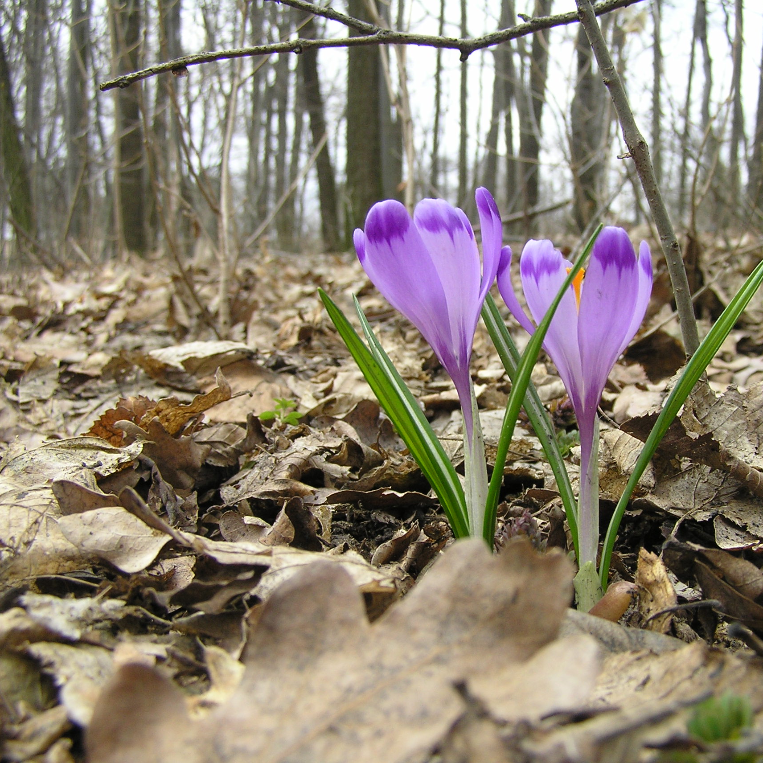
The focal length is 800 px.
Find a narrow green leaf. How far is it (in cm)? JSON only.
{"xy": [683, 394], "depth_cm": 23.7}
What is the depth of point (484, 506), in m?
0.24
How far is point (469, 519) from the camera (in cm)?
24.7
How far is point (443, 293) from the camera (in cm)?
23.6
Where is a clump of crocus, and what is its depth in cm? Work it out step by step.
Pixel: (584, 347)
Opposite edges: (588, 607), (600, 234)
Size in the image = √((600 - 588)² + (607 - 234)²) = 373 px
Real size ≈ 10.8 cm
Distance from the camera = focal length × real size / size in the image = 800 × 10.8 / 373 = 23.2 cm
